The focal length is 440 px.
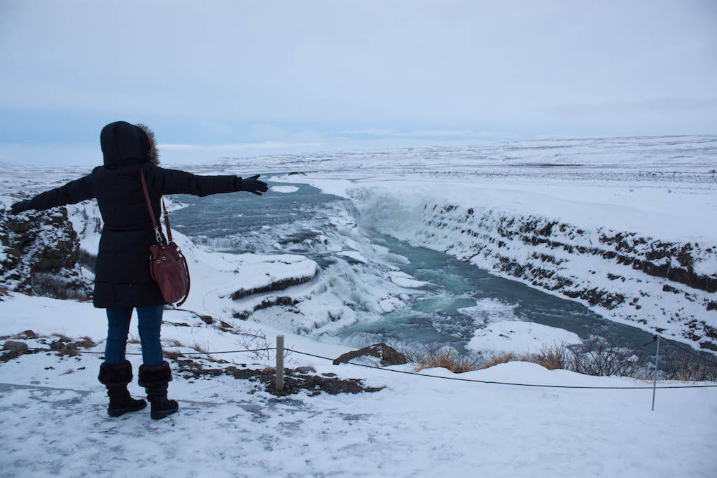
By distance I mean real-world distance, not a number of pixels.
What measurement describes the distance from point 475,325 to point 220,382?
1088 cm

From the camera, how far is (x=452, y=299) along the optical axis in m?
16.8

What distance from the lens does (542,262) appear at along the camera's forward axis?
19359 millimetres

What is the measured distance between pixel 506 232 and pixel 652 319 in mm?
9005

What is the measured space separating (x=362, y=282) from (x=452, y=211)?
12297 millimetres

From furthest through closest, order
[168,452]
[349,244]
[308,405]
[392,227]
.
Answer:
1. [392,227]
2. [349,244]
3. [308,405]
4. [168,452]

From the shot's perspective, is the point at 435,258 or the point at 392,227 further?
the point at 392,227

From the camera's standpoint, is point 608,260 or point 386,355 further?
point 608,260

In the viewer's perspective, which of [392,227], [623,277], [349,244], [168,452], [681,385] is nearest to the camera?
[168,452]

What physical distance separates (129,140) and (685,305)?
1583cm

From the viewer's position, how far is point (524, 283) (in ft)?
61.9

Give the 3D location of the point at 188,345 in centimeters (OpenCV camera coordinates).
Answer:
(-247, 154, 646)

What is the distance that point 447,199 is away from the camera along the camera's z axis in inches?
1145

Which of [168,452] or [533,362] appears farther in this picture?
[533,362]

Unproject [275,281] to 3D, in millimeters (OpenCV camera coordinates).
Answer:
(-2697, 1389, 14461)

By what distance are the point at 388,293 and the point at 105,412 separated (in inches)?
543

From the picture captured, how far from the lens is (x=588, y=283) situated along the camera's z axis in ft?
55.3

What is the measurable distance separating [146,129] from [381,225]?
2929 cm

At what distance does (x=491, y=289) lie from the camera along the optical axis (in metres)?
18.1

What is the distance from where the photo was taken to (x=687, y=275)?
14.1 metres

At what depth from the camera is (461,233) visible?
83.5 feet

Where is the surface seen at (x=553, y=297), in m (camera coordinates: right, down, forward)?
(7.53, 2.25, 17.19)

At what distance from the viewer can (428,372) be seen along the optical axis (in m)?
5.66
